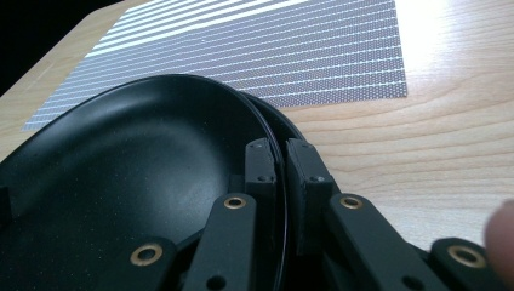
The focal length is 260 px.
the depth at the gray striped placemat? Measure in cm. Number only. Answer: 23.5
